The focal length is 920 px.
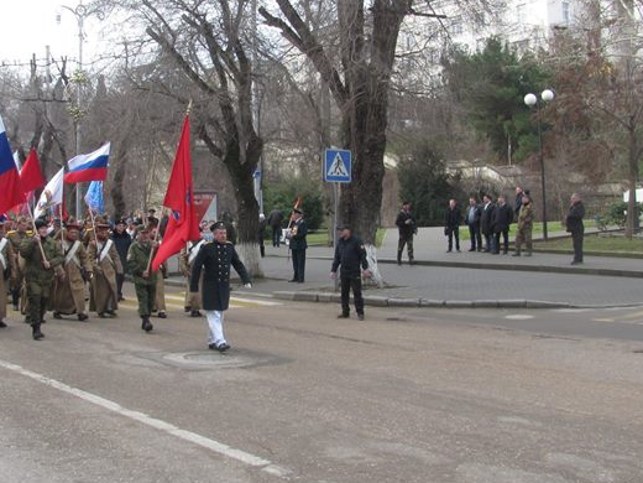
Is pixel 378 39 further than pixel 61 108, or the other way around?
pixel 61 108

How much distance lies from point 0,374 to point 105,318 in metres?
6.02

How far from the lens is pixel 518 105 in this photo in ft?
175

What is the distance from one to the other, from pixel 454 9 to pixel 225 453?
1481 centimetres

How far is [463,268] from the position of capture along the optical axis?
1013 inches

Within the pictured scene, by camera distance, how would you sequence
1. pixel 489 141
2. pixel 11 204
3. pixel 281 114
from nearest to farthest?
pixel 11 204, pixel 281 114, pixel 489 141

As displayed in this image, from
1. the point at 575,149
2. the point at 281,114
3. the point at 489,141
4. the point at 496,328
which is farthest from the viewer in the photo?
the point at 489,141

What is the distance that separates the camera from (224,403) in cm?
825

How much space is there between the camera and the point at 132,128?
2283 cm

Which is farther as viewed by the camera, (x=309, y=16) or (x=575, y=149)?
(x=575, y=149)

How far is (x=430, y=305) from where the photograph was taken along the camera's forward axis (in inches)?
710

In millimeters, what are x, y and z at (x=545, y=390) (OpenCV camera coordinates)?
(2088, 1397, 8972)

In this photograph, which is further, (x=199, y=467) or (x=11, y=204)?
(x=11, y=204)

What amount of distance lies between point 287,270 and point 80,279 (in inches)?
478

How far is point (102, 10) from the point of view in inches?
827

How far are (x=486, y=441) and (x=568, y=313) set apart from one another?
10.2 m

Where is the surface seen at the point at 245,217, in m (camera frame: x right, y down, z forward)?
(-1.99, -0.63, 23.84)

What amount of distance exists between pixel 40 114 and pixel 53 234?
22382 mm

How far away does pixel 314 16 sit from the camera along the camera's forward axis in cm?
1920

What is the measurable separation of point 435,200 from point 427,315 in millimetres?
31892

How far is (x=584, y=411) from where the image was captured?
314 inches

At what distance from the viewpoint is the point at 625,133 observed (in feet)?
124

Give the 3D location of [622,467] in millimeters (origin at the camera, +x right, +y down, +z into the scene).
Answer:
(1916, 1446, 6198)
